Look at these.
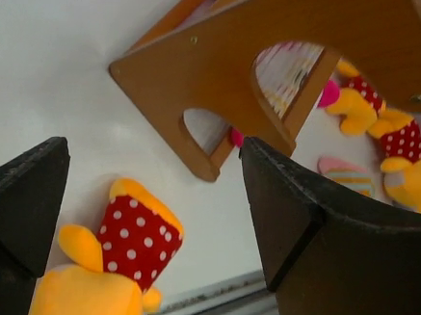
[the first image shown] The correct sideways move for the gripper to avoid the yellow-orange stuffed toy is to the right.
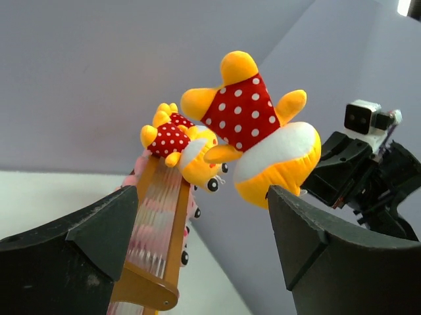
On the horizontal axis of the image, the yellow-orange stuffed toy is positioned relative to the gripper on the right.
